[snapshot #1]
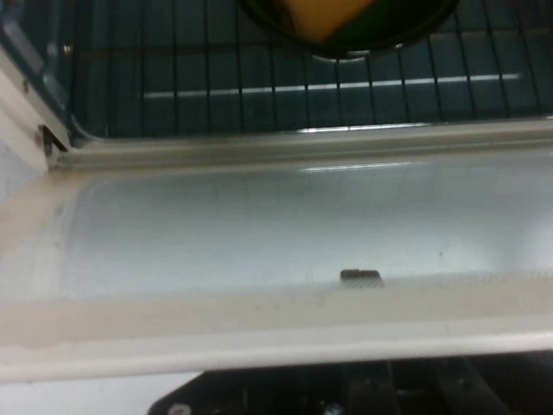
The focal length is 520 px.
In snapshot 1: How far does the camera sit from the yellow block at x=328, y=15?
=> 13.8 inches
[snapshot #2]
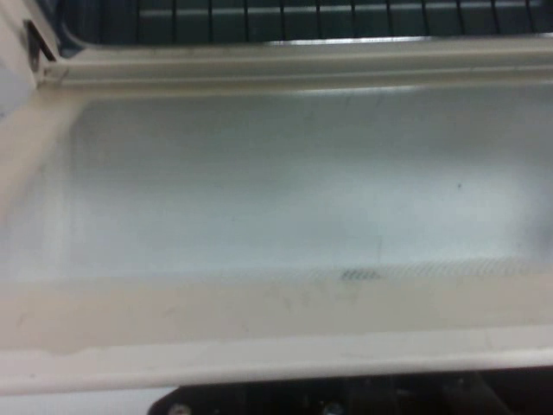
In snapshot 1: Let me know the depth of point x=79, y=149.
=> 14.4 inches
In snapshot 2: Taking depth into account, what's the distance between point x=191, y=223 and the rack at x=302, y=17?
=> 6.6 inches
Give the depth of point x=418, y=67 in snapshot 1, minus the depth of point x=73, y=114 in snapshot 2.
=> 2.2 inches
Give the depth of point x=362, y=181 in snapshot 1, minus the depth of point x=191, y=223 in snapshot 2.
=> 2.2 inches
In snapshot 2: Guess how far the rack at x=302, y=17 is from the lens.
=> 14.7 inches
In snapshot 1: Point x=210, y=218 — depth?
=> 14.9 inches
